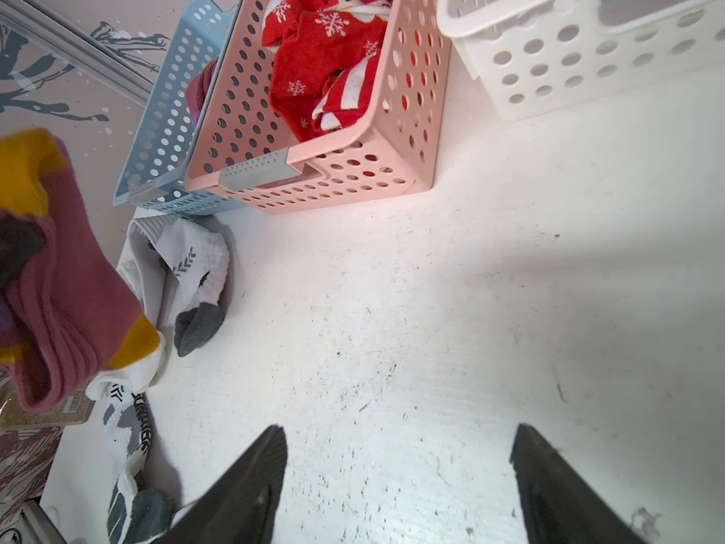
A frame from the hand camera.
> you're the gripper. is the white basket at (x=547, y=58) less than 40 cm from your fingertips?
(1) Yes (2) No
1
